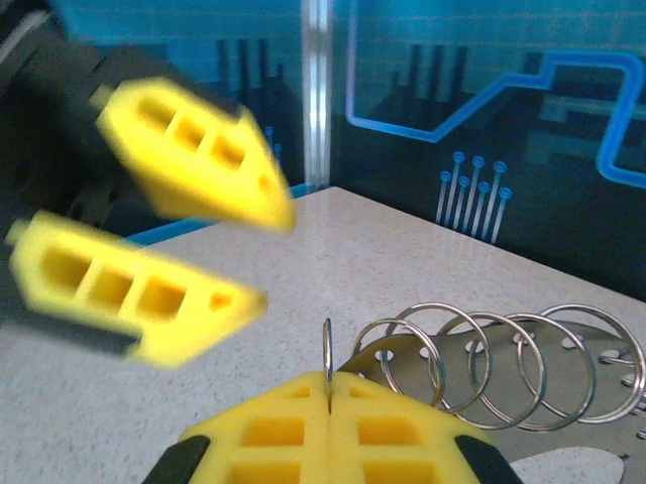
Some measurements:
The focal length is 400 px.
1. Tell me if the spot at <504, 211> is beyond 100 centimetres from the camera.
no
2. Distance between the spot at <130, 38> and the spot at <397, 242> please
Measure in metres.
Just about 0.521 metres.
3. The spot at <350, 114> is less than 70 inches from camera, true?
yes
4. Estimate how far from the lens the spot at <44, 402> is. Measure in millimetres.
I'd estimate 371 millimetres.
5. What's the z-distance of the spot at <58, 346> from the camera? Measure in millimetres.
437 millimetres or so.
